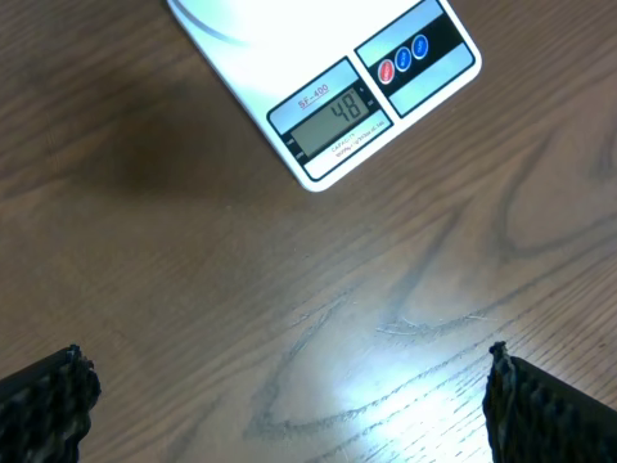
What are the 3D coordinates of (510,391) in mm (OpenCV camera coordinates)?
(42, 33, 87)

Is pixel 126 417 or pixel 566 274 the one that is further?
pixel 566 274

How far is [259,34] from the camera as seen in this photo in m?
0.26

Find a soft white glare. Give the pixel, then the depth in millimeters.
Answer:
[427,401], 288 millimeters

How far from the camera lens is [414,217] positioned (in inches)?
11.56

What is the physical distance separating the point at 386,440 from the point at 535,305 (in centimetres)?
14.0

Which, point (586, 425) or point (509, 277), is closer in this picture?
point (586, 425)

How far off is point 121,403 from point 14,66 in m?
0.24

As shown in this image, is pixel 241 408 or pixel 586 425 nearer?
pixel 586 425

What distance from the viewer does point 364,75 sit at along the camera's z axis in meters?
0.28

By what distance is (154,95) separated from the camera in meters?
0.28

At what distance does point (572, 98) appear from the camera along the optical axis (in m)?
0.31

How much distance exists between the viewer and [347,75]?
0.27 m

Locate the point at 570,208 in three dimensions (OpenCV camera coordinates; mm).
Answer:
(186, -16, 303)

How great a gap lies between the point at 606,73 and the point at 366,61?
0.596 feet

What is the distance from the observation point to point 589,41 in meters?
0.31

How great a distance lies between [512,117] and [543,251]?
0.320 ft

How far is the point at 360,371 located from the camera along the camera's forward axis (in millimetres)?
286
